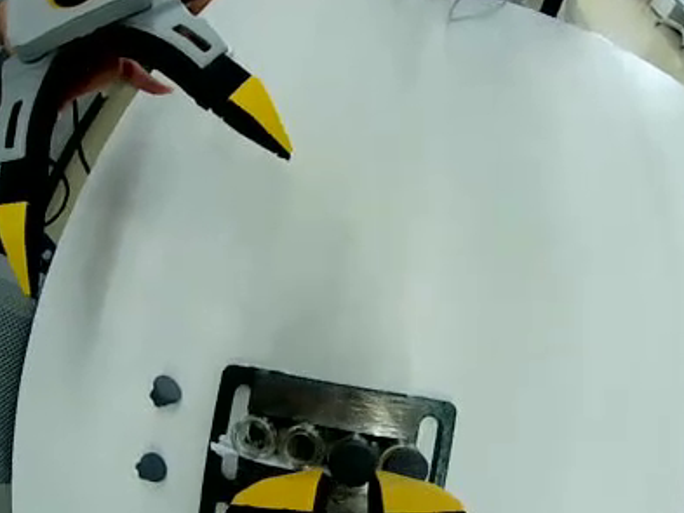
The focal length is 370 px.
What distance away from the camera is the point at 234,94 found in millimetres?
151

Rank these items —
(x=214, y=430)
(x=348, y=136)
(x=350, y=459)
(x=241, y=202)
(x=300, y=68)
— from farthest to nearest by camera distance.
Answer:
(x=300, y=68)
(x=348, y=136)
(x=241, y=202)
(x=214, y=430)
(x=350, y=459)

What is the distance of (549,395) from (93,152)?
1.56 metres

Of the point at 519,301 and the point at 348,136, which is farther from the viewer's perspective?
the point at 348,136

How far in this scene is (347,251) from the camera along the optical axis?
23.6 cm

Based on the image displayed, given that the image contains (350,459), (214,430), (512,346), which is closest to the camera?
(350,459)

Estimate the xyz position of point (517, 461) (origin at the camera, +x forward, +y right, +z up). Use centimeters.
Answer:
(18.0, 10.9, -12.2)

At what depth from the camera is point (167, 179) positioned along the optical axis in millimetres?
264

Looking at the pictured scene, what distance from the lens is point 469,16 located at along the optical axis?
362 mm

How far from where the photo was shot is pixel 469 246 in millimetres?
238

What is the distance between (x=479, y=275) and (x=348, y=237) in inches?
3.51

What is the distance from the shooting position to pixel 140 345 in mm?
212

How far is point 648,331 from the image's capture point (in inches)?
8.26

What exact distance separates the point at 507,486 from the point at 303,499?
16.3cm

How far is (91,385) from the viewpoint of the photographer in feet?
0.66

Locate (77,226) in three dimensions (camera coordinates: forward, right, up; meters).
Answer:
(0.251, -0.221, 0.031)

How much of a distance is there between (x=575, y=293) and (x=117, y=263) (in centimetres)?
33.2

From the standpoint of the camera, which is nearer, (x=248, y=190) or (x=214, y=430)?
(x=214, y=430)

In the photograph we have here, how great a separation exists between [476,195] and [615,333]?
0.482 feet

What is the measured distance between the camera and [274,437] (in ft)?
0.48

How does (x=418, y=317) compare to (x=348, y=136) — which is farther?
(x=348, y=136)

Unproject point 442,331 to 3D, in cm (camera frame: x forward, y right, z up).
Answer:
(21.5, 6.2, -4.5)

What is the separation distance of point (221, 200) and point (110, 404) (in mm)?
163
